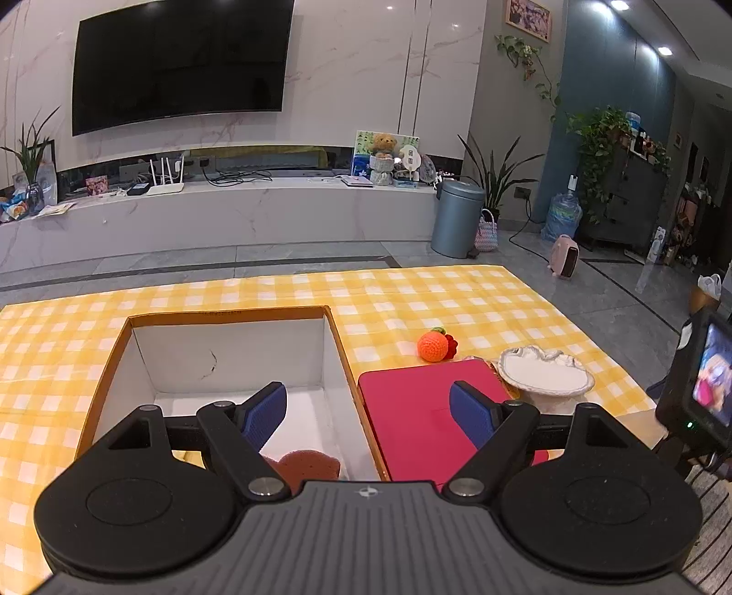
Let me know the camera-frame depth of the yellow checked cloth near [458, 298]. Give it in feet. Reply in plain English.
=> That's 2.0 feet.
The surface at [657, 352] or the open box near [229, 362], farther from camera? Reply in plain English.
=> The surface at [657, 352] is more distant.
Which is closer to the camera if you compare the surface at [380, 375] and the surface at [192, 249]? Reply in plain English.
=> Looks like the surface at [380, 375].
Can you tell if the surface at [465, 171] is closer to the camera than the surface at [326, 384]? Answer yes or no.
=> No
